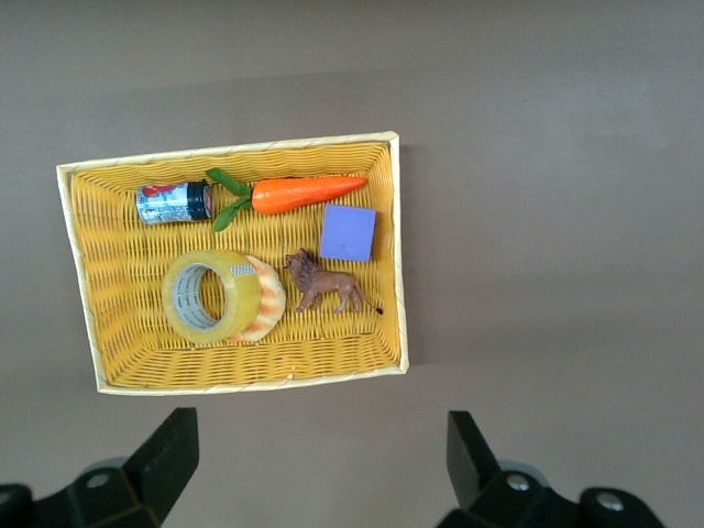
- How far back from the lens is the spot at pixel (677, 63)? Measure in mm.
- 543mm.
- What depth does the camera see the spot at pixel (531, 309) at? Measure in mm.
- 583mm.
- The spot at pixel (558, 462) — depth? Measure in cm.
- 61.4cm.
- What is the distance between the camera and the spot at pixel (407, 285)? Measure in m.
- 0.575m.
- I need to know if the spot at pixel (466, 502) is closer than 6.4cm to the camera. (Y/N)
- N.
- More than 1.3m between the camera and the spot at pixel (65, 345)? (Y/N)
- N.
